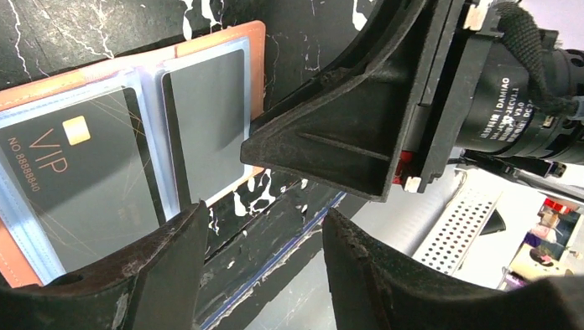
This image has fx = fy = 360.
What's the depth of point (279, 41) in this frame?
224 mm
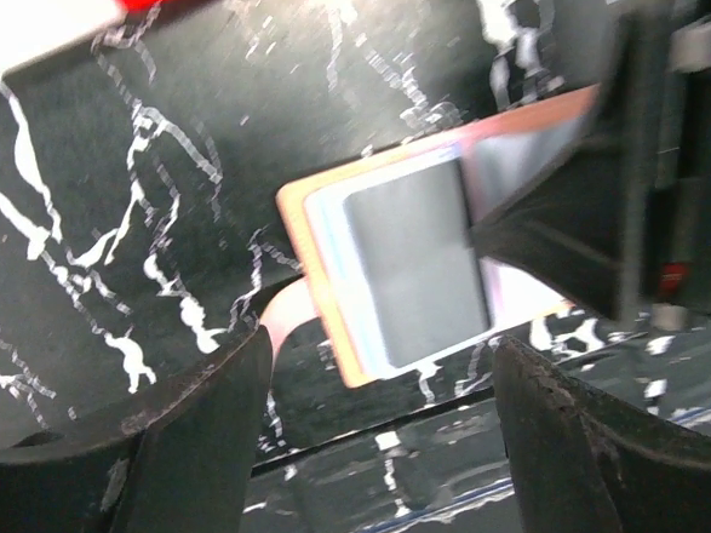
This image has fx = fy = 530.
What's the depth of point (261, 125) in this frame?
216 mm
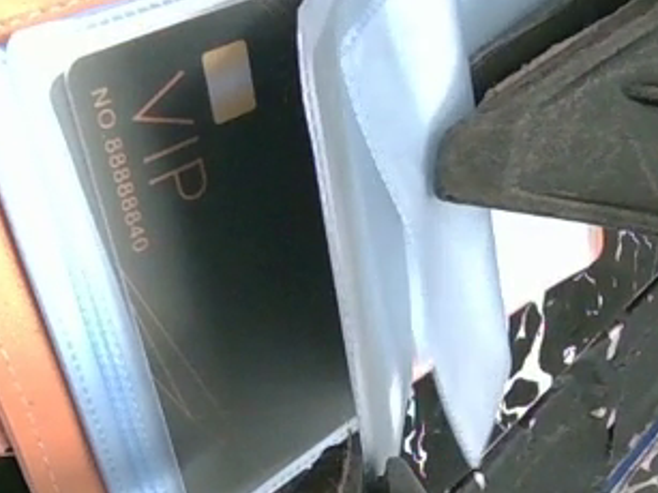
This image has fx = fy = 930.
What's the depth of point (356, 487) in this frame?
129 mm
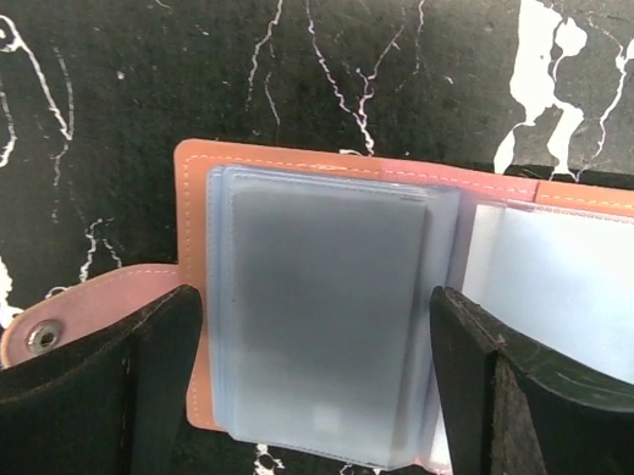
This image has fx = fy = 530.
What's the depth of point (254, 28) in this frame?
141 mm
